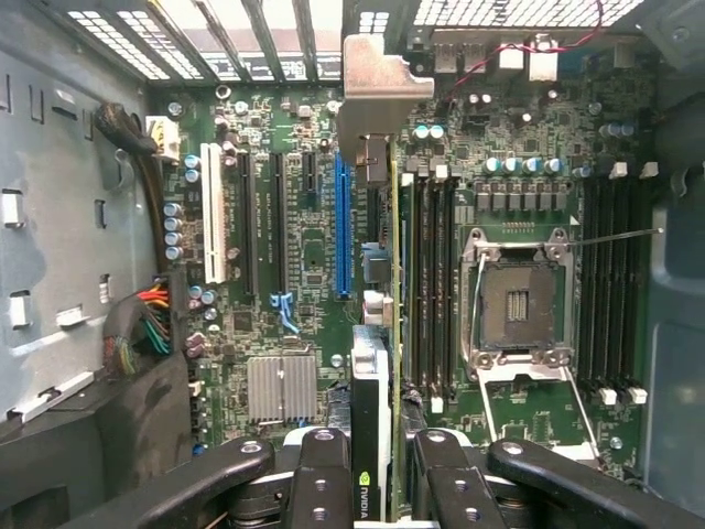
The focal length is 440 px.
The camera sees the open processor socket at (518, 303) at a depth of 289 mm.
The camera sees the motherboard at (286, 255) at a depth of 281 mm.
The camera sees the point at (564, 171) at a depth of 283 mm.
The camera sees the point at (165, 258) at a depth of 277 mm.
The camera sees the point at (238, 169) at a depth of 272 mm.
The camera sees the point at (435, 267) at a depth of 283 mm.
